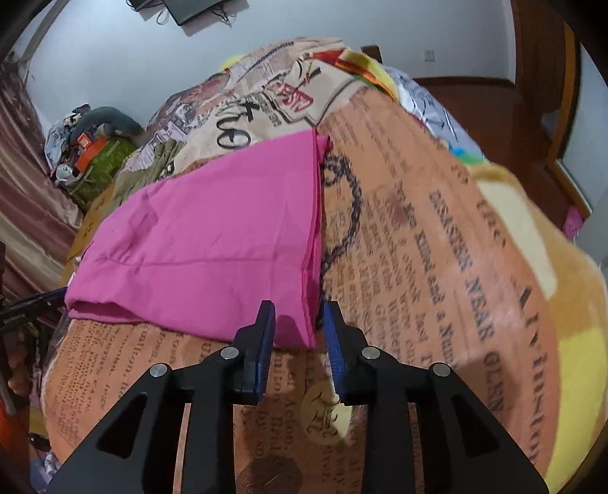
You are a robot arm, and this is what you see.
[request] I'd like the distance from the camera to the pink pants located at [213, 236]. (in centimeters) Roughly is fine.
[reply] 18 centimeters.
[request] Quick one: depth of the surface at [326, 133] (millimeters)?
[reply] 271 millimeters.
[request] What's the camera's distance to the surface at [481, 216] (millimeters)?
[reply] 121 millimeters.
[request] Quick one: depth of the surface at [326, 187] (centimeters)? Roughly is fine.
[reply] 24 centimeters.
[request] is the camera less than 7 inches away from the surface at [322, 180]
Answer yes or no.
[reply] No.
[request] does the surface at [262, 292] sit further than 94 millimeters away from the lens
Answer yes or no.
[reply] Yes.
